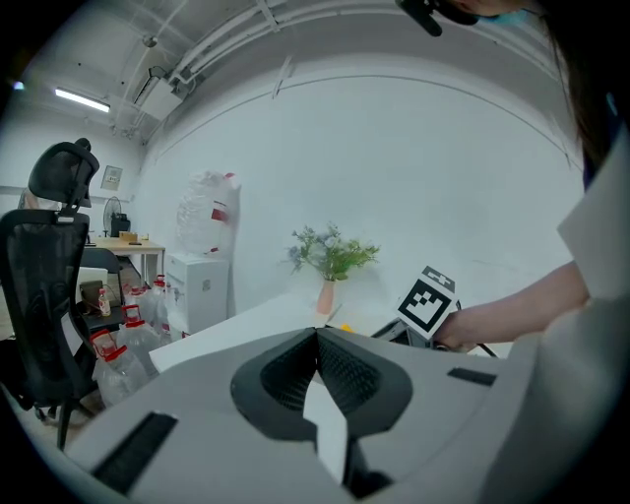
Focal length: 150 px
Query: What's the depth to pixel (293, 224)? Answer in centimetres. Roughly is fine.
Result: 74 centimeters, roughly.
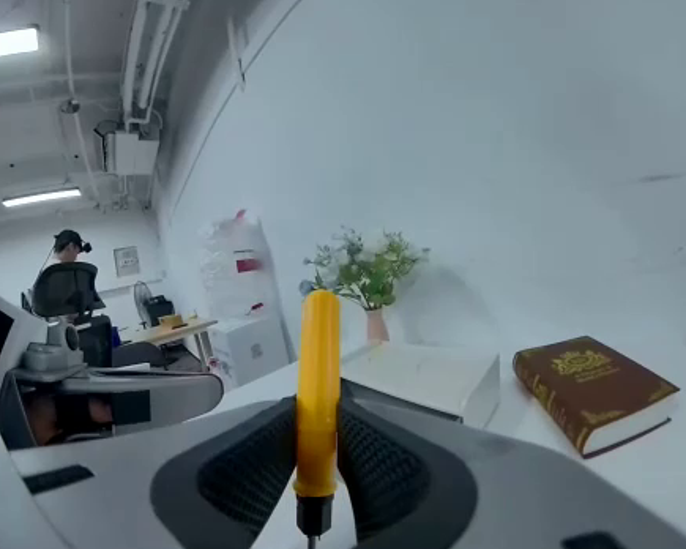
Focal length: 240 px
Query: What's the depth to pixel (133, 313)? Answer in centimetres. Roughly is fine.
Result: 375 centimeters, roughly.
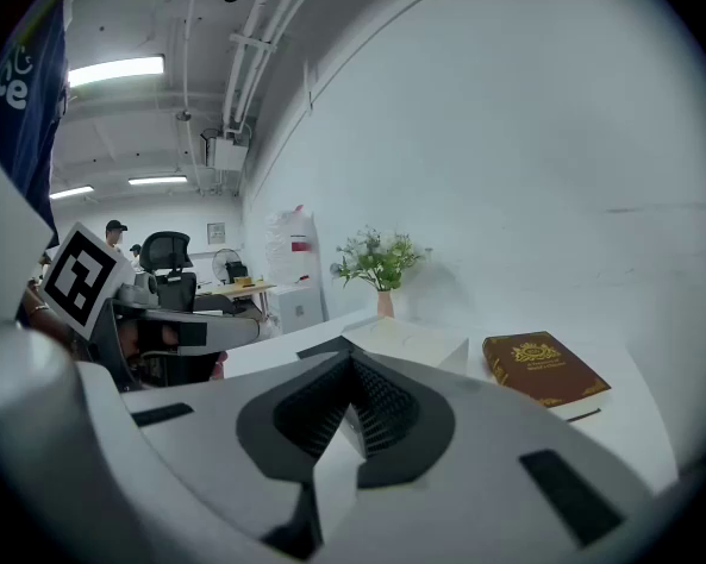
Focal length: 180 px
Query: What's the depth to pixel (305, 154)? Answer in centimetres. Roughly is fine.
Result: 112 centimeters, roughly.
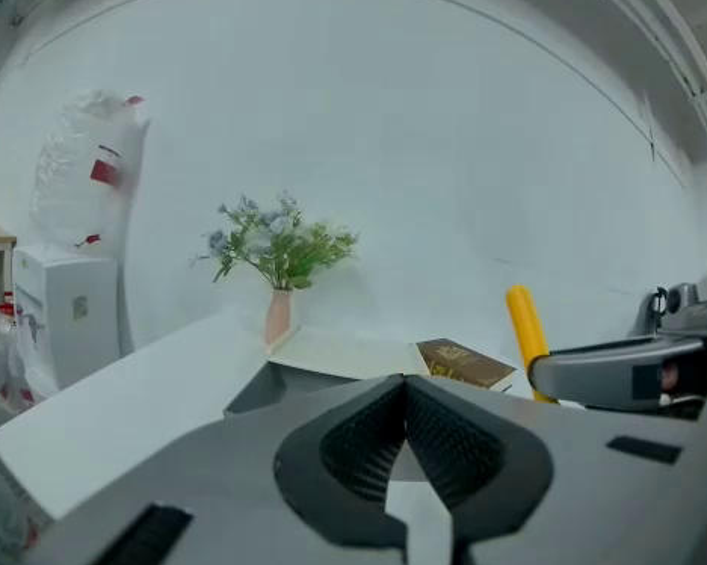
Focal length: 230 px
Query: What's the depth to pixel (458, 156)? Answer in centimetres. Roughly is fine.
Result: 60 centimeters, roughly.
